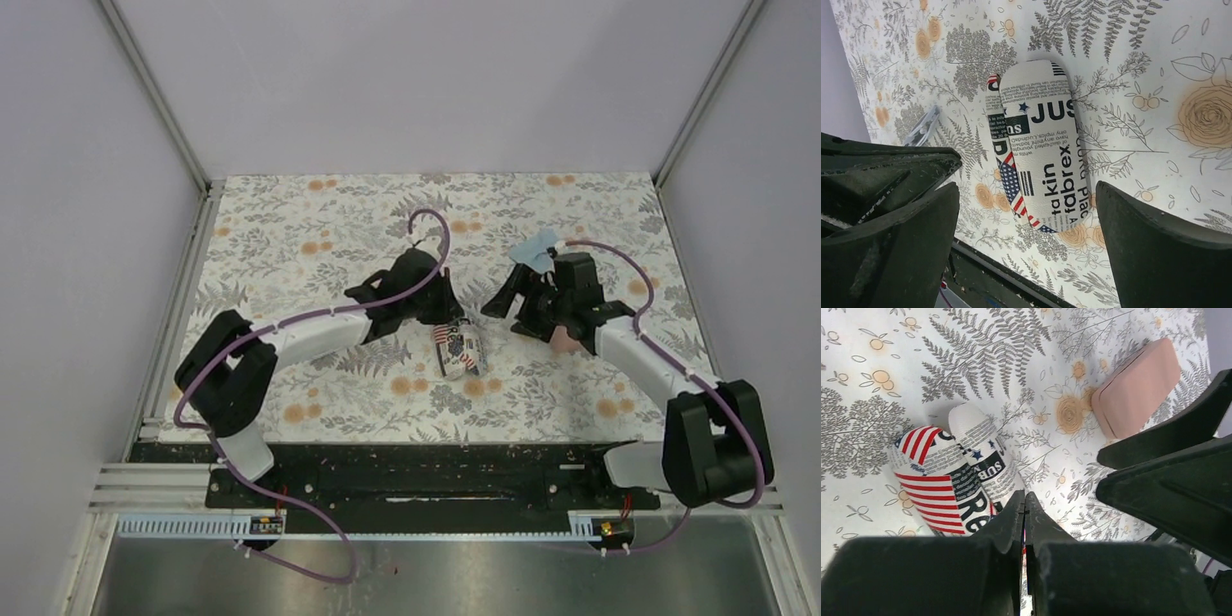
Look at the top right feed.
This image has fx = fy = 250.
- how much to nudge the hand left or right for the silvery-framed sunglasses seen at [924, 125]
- Probably 15cm left.
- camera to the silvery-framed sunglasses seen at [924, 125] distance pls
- The depth is 37cm.
